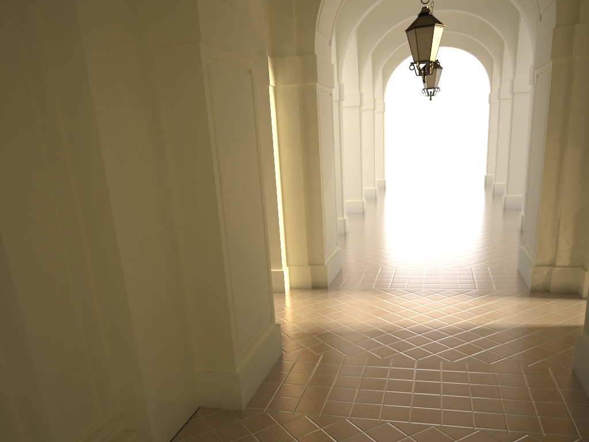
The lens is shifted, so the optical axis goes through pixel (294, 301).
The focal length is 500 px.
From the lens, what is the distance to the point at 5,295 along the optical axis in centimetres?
352

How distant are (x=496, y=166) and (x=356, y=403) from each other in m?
17.4

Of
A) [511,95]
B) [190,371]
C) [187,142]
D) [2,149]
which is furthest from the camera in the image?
[511,95]

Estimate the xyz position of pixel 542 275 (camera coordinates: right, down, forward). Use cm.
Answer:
(414, -43, 843)

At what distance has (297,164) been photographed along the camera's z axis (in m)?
8.86

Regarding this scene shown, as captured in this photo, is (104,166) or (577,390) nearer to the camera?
(104,166)

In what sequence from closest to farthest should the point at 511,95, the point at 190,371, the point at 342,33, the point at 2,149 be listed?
1. the point at 2,149
2. the point at 190,371
3. the point at 342,33
4. the point at 511,95

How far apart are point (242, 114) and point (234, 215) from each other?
111 centimetres

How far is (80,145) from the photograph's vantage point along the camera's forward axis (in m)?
3.85

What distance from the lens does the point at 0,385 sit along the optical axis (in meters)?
3.70

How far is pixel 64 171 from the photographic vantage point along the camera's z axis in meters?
3.86

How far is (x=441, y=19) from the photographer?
18.7 metres

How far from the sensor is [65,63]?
3670mm

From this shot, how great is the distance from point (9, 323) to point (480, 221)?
13818mm

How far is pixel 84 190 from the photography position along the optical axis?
396cm

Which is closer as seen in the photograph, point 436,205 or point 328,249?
point 328,249

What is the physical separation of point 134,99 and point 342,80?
14007mm

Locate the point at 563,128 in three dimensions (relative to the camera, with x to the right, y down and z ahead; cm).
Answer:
(413, -264, 772)

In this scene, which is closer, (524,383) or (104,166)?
(104,166)

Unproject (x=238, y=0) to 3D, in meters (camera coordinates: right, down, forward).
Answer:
(-0.57, -3.07, 5.14)

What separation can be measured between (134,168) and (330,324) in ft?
13.7

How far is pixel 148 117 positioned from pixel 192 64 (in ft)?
2.00

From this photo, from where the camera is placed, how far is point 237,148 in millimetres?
5210
